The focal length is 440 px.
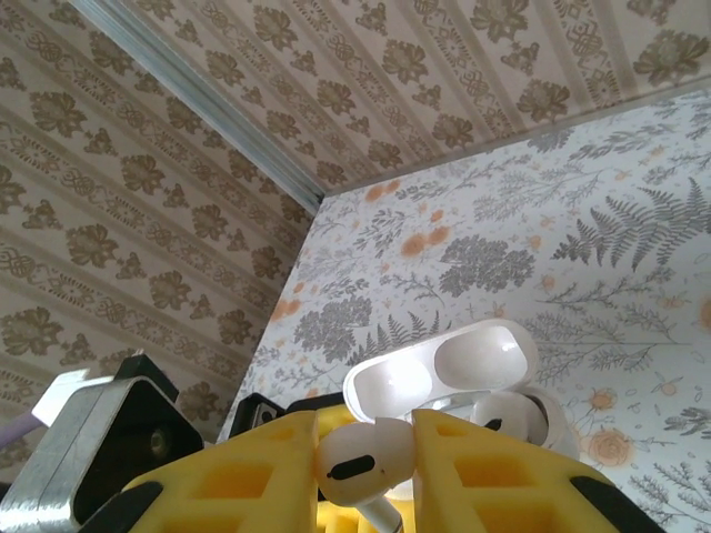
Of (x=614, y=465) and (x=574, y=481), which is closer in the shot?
(x=574, y=481)

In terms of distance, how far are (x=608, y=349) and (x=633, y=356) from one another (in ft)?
0.068

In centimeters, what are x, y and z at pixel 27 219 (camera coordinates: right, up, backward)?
(-45.5, 6.4, -58.9)

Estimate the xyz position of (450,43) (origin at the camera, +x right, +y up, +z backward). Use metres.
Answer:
(0.119, 0.288, -0.557)

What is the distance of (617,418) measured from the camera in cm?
34.8

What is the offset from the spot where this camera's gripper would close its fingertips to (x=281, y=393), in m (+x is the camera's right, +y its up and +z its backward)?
(-0.114, -0.151, -0.542)

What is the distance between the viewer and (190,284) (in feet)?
2.446

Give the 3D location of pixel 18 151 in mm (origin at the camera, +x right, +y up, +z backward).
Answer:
(-467, 157, -588)

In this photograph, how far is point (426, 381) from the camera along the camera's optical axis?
0.128 meters

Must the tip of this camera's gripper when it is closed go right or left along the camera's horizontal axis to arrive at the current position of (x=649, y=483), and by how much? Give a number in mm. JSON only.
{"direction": "right", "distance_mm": 211}

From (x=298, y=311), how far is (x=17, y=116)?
1.586 ft

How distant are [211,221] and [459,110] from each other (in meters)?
0.465

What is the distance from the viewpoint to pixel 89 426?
0.376ft

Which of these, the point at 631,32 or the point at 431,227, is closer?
the point at 631,32

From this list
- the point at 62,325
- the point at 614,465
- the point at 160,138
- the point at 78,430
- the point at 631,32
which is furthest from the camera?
the point at 160,138

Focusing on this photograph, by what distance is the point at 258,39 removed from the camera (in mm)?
651

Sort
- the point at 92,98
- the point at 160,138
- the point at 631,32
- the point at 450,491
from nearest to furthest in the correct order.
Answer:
the point at 450,491, the point at 631,32, the point at 92,98, the point at 160,138

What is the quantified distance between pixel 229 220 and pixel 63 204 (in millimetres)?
265

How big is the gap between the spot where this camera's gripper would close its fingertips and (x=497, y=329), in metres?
0.049

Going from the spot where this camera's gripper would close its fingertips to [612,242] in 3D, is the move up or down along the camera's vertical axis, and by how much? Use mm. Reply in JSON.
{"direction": "up", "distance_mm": 59}

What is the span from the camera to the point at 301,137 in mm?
814

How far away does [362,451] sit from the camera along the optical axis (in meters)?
0.079

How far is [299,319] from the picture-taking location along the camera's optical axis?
70.9 cm

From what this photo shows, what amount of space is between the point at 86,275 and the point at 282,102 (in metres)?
0.419

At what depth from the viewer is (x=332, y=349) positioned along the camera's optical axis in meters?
0.616

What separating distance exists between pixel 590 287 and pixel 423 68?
37.2 cm

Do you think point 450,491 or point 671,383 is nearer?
point 450,491
